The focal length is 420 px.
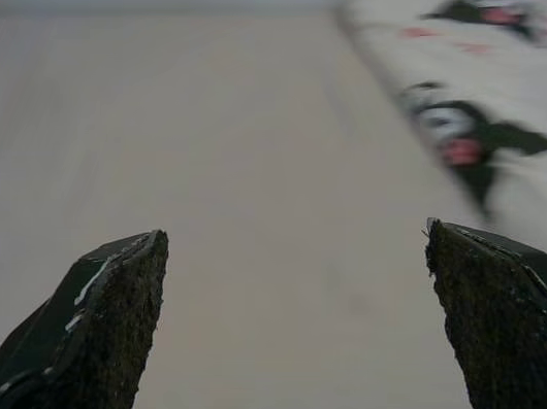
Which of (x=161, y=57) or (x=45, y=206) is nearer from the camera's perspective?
(x=45, y=206)

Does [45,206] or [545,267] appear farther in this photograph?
[45,206]

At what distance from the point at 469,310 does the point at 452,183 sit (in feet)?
1.629

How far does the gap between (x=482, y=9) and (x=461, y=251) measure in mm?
889

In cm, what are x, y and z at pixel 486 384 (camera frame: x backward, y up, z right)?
(-8.0, -3.4, 4.0)

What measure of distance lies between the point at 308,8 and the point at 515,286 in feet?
3.126

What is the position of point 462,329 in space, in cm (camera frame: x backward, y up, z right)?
(-9.0, -2.6, 4.0)

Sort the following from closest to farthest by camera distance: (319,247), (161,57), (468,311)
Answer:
(468,311) < (319,247) < (161,57)

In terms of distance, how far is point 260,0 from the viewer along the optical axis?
0.913 m

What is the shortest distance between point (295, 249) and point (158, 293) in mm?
372

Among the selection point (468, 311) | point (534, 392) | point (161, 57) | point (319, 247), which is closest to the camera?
point (534, 392)

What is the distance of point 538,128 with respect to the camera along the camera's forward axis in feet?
1.807

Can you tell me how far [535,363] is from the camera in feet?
0.220

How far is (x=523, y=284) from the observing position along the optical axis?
71mm

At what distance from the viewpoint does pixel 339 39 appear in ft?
2.730

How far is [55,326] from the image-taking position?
62 millimetres

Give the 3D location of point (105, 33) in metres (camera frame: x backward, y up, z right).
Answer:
(-0.833, 0.348, -0.341)

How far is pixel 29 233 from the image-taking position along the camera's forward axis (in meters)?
0.477

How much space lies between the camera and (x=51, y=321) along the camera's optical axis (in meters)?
0.063

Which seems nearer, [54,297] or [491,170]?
[54,297]

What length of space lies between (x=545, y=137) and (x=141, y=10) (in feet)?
2.609

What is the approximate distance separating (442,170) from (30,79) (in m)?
0.721

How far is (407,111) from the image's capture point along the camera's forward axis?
2.118ft
